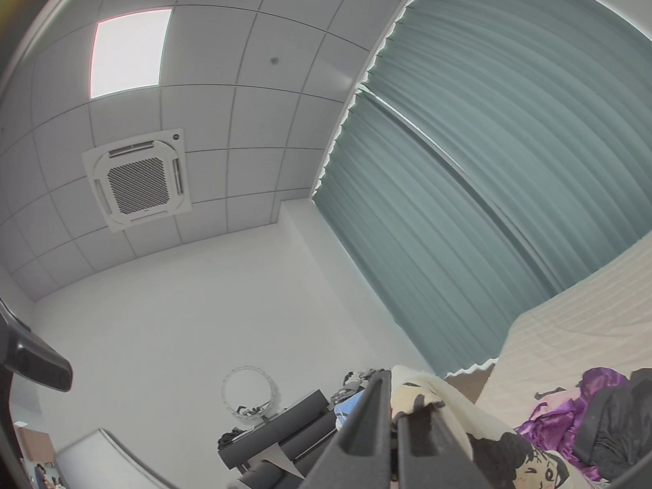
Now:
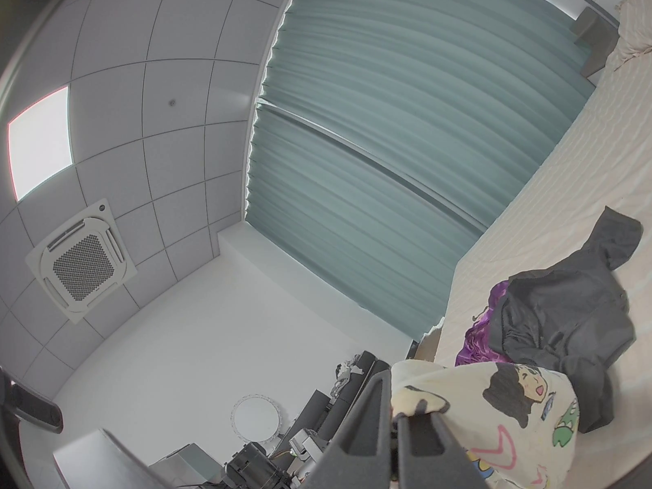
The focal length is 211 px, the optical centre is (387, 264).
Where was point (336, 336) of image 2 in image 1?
[360, 343]
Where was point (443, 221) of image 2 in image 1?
[516, 265]
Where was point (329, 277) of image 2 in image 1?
[375, 281]
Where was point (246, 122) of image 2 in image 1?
[342, 104]
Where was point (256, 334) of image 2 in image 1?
[283, 310]
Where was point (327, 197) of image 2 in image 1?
[400, 201]
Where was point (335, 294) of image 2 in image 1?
[374, 301]
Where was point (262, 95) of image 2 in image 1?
[365, 82]
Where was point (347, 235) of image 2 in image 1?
[409, 247]
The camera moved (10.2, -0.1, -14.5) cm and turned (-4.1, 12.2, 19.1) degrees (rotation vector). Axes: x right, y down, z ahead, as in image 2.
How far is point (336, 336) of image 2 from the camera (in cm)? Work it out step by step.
Same point in image 1: (360, 343)
Lens distortion: small
With the camera's turn undone = (360, 343) rotated by (4.1, -12.2, -19.1) degrees = (340, 341)
Parallax in y = 341 - 336 = 5 px, too small to triangulate
Depth by eye ≈ 225.0 cm
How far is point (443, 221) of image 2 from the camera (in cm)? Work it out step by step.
Same point in image 1: (516, 265)
Lens distortion: too large to triangulate
Depth by eye ≈ 166.3 cm
